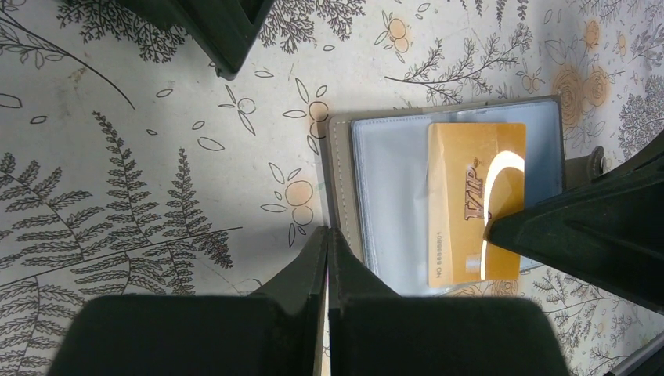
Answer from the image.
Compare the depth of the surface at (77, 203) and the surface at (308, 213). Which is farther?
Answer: The surface at (308, 213).
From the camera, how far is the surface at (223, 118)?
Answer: Approximately 12.9 centimetres.
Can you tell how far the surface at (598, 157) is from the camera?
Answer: Approximately 26.0 centimetres.
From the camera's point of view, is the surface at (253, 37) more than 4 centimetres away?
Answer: Yes.
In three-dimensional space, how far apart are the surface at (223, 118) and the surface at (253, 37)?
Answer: Approximately 3.9 centimetres.
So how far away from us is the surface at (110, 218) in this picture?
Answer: Approximately 11.4 centimetres.
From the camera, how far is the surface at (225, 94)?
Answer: Approximately 12.9 centimetres.
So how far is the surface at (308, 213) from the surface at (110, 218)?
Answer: Approximately 7.4 centimetres.
